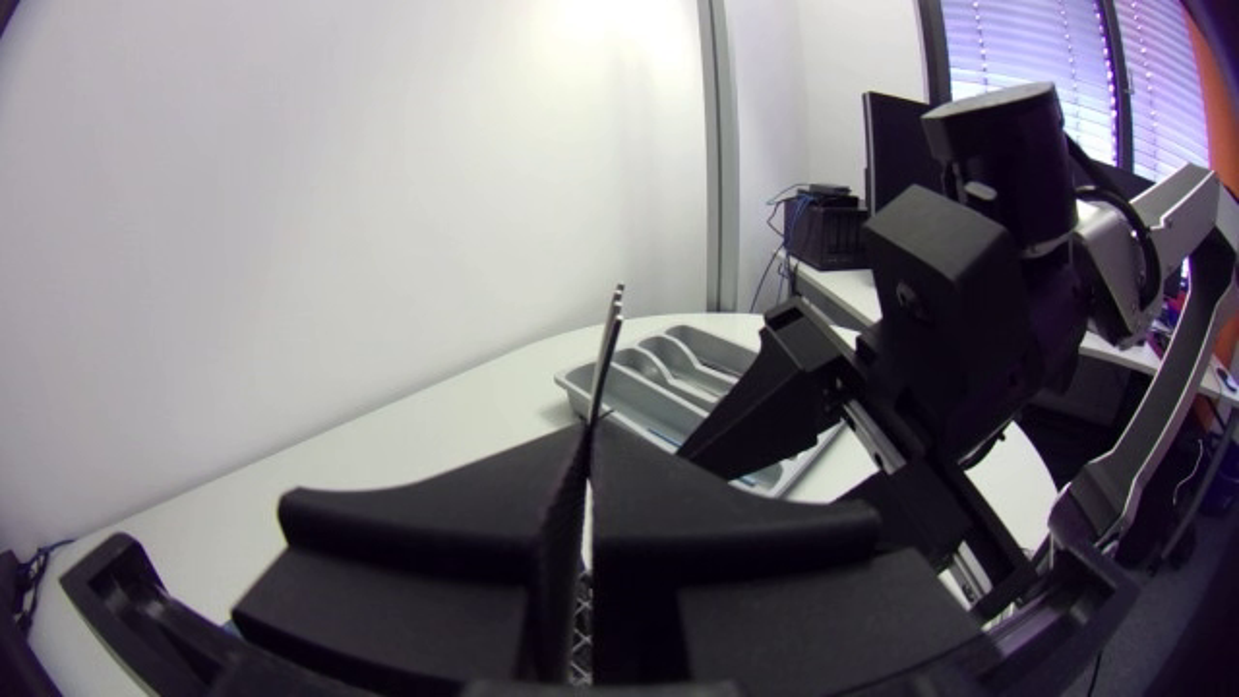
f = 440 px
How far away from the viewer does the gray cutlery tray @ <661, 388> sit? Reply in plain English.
Relative to the camera, the gray cutlery tray @ <661, 388> sits at a depth of 0.596 metres.
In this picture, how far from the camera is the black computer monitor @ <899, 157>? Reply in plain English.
The black computer monitor @ <899, 157> appears at a camera distance of 0.927 metres.
